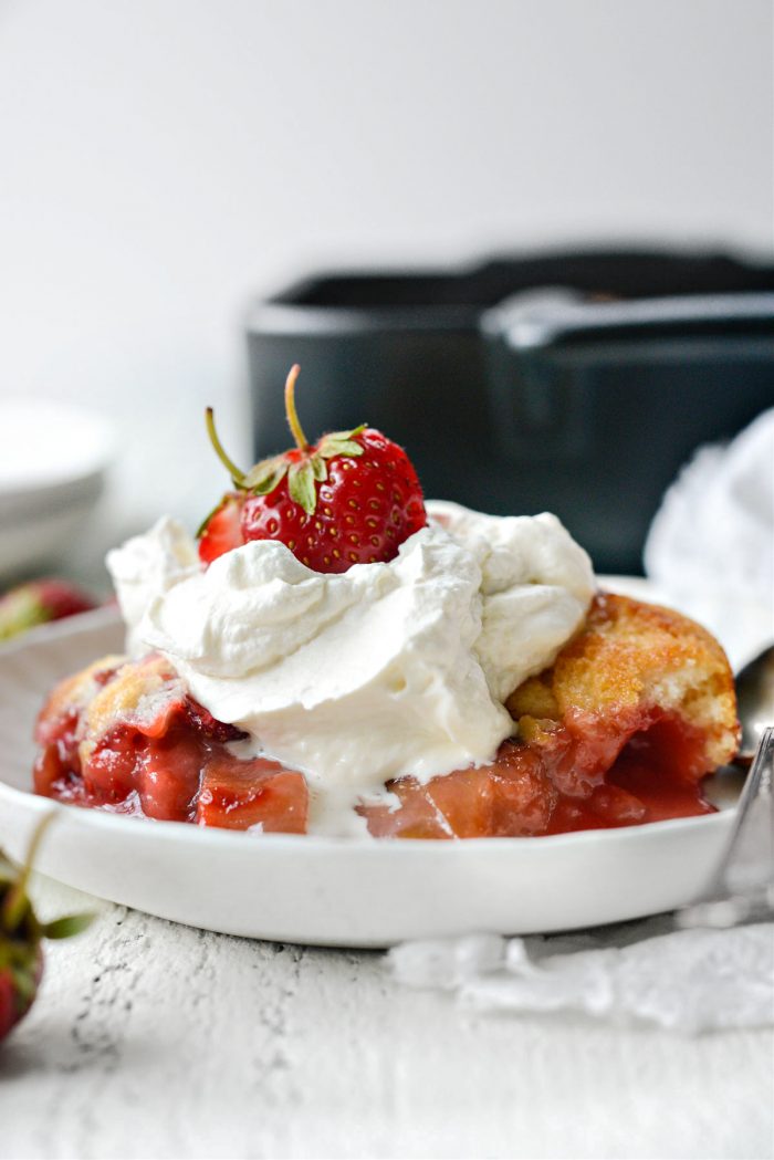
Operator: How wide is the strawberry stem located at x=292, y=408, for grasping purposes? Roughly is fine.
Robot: 2 mm
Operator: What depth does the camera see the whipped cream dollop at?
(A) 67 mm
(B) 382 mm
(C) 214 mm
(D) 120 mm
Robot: (B) 382 mm
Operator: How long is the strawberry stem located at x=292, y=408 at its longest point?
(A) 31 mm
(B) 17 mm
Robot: (B) 17 mm
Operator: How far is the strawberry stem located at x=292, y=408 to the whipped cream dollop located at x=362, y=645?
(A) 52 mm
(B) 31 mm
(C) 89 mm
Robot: (A) 52 mm
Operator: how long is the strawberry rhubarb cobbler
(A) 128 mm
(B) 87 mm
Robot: (A) 128 mm
